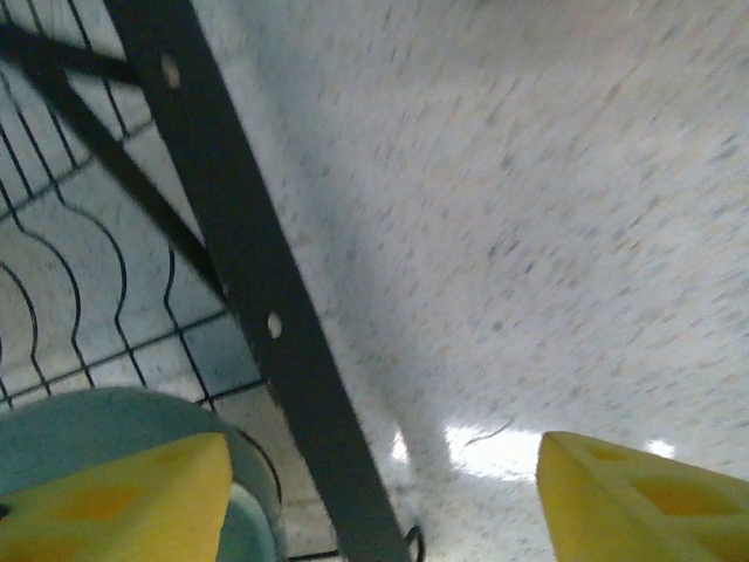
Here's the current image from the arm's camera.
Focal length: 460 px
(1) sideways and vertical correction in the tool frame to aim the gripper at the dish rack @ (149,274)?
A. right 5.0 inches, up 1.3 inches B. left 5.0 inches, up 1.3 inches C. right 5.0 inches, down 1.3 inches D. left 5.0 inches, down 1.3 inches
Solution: D
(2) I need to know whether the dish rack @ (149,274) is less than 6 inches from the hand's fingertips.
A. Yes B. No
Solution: B
